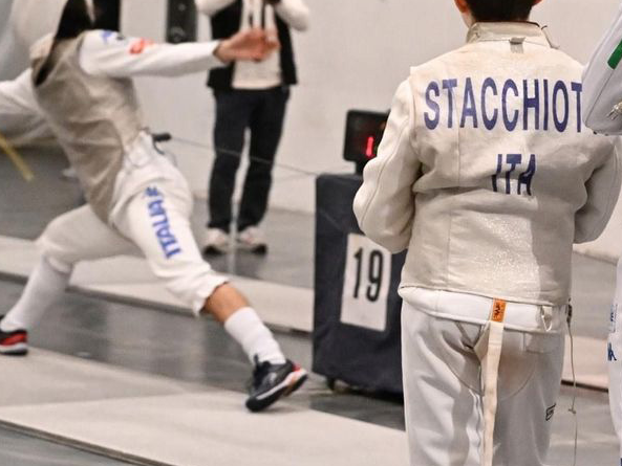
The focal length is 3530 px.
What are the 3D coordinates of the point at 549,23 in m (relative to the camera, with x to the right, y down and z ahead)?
(1.23, -1.09, 18.30)

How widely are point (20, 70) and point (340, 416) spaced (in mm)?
17056

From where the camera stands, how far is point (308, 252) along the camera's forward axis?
17708 millimetres

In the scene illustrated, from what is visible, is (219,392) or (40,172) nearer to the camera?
(219,392)

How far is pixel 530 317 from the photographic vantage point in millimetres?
5919

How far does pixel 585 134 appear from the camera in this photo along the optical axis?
19.8 feet

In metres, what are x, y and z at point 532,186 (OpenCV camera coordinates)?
(0.38, -0.08, 5.99)

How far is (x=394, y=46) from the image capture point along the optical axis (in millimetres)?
20128

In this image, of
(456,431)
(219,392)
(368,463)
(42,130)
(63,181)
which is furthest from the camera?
(42,130)

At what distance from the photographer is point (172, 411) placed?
1023 cm

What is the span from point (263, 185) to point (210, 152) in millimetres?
4551

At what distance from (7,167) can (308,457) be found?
15.9 metres

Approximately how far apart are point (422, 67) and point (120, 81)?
5.09 m

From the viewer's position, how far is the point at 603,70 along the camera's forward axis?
5.53 m

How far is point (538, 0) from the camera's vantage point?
6184 millimetres

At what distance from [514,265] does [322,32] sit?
49.5 ft

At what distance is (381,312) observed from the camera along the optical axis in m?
10.7

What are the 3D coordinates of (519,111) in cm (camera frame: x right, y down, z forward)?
(35, -20, 595)

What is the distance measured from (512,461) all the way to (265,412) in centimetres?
430

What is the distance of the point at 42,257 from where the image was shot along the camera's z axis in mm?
11561

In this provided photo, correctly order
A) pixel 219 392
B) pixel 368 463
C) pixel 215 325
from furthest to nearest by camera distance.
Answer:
1. pixel 215 325
2. pixel 219 392
3. pixel 368 463

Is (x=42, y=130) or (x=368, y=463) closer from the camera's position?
(x=368, y=463)
